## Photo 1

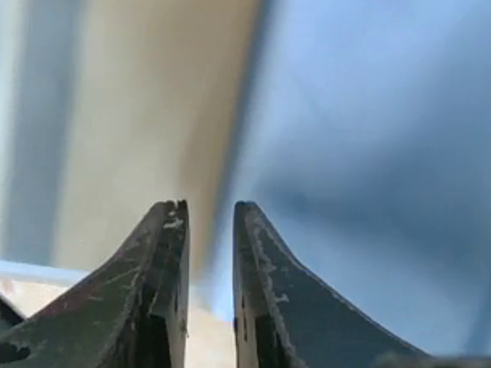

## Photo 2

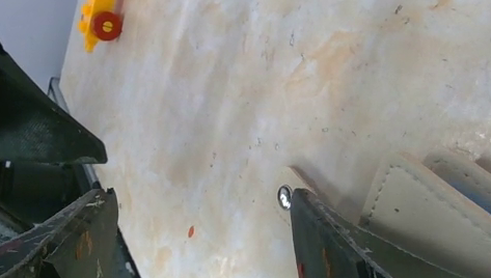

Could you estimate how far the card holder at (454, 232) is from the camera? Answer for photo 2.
112 millimetres
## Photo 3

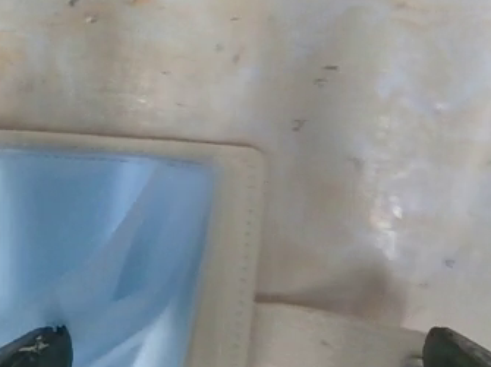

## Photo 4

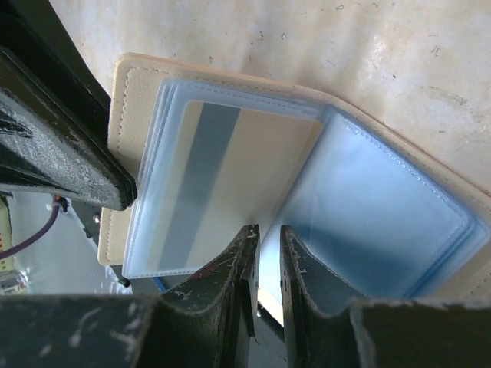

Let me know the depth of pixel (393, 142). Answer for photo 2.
145 millimetres
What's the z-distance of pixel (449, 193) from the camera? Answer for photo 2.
114 millimetres
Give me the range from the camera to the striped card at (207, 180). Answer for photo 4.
131 millimetres
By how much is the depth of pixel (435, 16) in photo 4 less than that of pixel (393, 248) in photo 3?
68 millimetres
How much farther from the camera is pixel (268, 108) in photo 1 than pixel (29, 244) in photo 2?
63 millimetres
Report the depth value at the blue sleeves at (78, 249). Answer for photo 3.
158 millimetres
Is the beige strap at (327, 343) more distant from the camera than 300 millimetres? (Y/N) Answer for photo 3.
N
